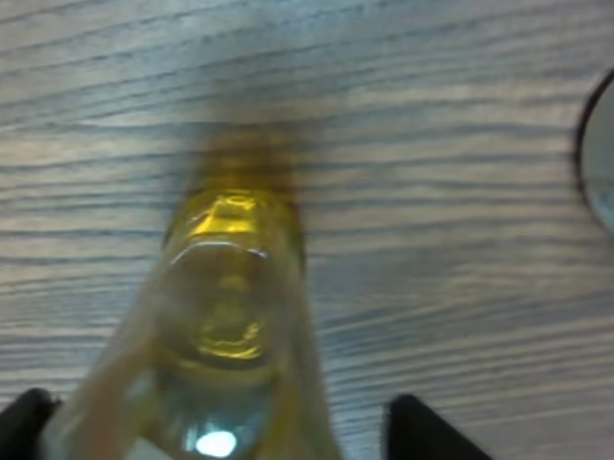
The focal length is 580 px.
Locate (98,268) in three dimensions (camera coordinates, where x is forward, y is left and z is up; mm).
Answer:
(189, 71, -13)

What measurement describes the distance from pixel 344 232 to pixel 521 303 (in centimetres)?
6.5

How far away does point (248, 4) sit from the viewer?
0.172 m

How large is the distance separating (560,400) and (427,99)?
0.116 metres

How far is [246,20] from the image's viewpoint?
0.173m

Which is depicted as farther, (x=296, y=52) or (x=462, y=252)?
(x=462, y=252)

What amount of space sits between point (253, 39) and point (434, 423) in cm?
12.9

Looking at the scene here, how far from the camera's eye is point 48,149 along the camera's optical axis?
17.7cm

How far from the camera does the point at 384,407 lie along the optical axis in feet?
0.685

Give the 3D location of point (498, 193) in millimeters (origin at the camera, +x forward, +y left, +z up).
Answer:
(192, -61, 12)

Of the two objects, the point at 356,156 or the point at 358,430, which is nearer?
the point at 356,156

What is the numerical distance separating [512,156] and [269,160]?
77 mm

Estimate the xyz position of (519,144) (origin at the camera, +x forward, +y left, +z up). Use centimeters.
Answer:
(18.9, -6.6, 2.7)

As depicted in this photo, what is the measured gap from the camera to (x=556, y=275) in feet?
0.659

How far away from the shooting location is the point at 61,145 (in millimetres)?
178

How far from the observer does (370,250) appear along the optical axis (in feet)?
0.636

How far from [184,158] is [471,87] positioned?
0.092m

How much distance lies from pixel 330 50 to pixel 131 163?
0.237ft

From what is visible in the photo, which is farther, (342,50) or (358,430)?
(358,430)

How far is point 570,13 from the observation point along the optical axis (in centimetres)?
18.0

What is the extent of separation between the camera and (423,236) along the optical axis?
194 millimetres
